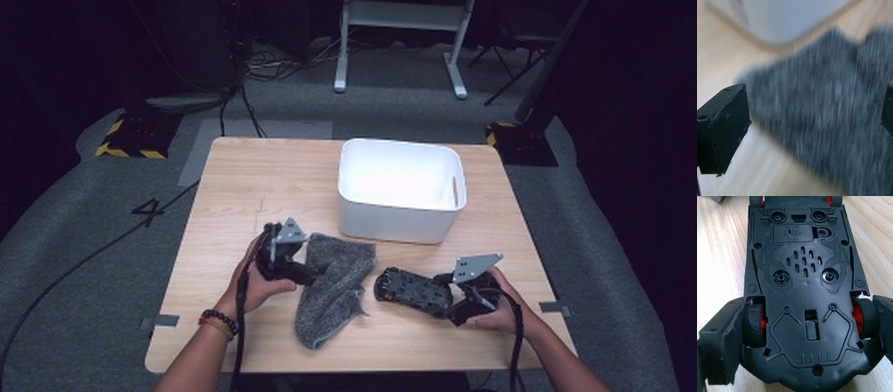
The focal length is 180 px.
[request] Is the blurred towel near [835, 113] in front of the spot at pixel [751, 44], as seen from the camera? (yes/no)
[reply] Yes.
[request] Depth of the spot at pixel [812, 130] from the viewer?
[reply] Roughly 166mm.
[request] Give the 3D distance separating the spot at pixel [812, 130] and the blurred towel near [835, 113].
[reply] Roughly 29mm.
